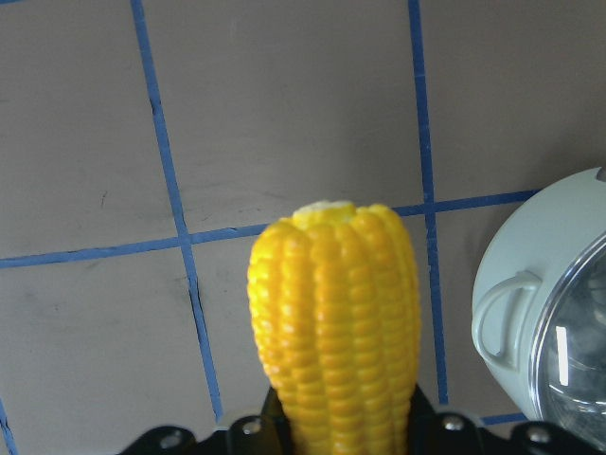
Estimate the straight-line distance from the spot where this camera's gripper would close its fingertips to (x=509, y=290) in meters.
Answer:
0.200

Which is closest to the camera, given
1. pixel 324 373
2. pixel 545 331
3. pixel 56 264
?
pixel 324 373

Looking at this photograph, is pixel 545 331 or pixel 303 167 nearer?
pixel 545 331

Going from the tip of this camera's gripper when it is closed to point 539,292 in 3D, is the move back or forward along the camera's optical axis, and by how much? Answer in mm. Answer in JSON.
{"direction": "forward", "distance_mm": 142}

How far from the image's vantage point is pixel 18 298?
44.7 cm

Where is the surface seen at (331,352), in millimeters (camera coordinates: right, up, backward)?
(6, -32, -111)

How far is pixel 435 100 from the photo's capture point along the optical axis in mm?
395

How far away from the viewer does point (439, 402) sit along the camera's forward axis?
1.522 feet

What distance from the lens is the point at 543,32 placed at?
14.98 inches

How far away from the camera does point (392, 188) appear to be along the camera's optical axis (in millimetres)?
414

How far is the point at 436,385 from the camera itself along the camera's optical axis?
460 mm

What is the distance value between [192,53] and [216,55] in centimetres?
2.1

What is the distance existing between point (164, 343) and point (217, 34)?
0.307m

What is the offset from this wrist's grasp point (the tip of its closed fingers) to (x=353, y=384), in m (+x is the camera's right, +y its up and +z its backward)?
(0.000, 0.018, 0.047)

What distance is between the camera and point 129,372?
1.521ft

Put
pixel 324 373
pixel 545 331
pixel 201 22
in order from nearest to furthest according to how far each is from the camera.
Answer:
pixel 324 373
pixel 545 331
pixel 201 22

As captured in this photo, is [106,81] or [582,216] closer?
[582,216]

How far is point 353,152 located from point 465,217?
124mm

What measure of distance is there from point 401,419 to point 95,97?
395mm

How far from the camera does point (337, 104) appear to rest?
398 millimetres

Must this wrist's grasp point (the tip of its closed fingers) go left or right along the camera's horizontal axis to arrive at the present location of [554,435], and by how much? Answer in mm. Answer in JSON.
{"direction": "right", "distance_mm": 47}

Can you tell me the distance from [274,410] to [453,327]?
1.186ft

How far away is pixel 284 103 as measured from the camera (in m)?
0.398

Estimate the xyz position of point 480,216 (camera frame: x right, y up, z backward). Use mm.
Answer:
(165, 10, -418)

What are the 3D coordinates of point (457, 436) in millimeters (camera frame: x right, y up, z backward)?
(37, -51, -107)

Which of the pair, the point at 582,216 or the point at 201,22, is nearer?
the point at 582,216

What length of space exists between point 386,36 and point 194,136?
0.195 metres
